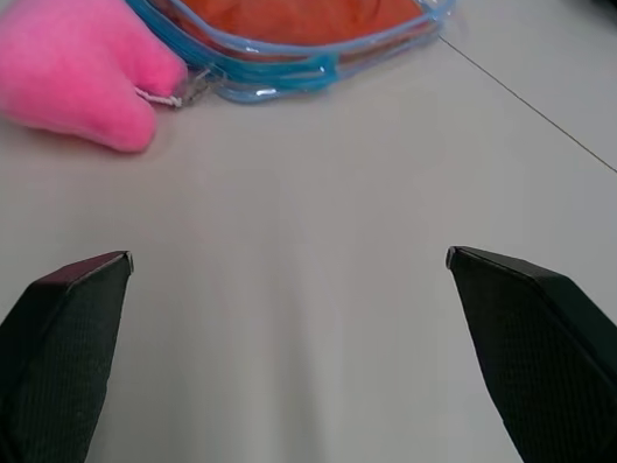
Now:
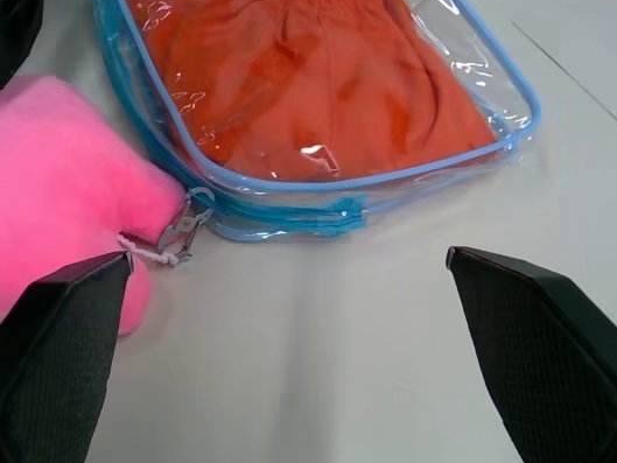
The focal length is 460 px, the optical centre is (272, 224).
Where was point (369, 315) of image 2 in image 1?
[204, 168]
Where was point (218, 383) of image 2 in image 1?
[87, 232]
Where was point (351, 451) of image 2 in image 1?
[195, 256]
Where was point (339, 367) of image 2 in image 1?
[183, 206]
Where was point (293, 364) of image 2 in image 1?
[146, 210]
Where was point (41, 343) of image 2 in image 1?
on the gripper
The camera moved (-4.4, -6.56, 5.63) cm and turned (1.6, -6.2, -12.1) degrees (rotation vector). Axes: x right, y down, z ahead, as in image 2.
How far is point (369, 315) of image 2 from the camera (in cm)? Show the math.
Same point in image 1: (204, 168)
Lens distortion: small
Without the rotation = (204, 168) rotated by (-1.6, 6.2, 12.1) degrees = (266, 174)
Shift in y = 174 − 315 = -141 px
Pixels from centre = 174 − 224 = -50 px
Depth = (focal length × move down − pixels from centre × move ahead) ÷ shift = (460 × (-6.56) − (-50) × 5.63) ÷ (-141) = (-3017.6 − (-281.5)) ÷ (-141) = -2736.1 ÷ (-141) = 19.4 cm
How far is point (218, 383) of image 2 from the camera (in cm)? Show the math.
Same point in image 1: (87, 232)
Lens distortion: small
Without the rotation = (87, 232) rotated by (-1.6, 6.2, 12.1) degrees = (143, 212)
Shift in y = 212 − 383 = -171 px
Pixels from centre = 212 − 224 = -12 px
Depth = (focal length × move down − pixels from centre × move ahead) ÷ shift = (460 × (-6.56) − (-12) × 5.63) ÷ (-171) = (-3017.6 − (-67.56)) ÷ (-171) = -2950.04 ÷ (-171) = 17.3 cm
